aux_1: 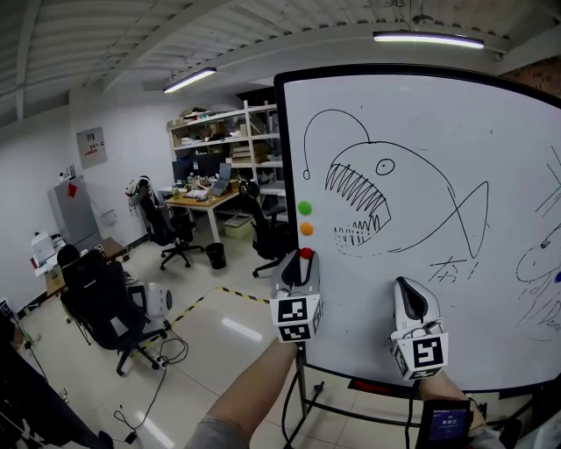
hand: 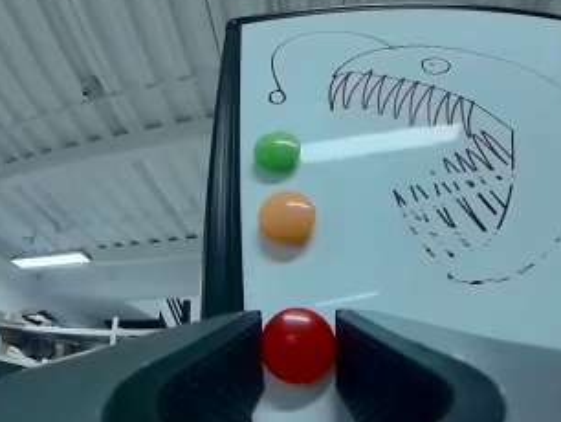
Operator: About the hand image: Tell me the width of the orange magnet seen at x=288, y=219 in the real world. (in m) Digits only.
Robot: 0.028
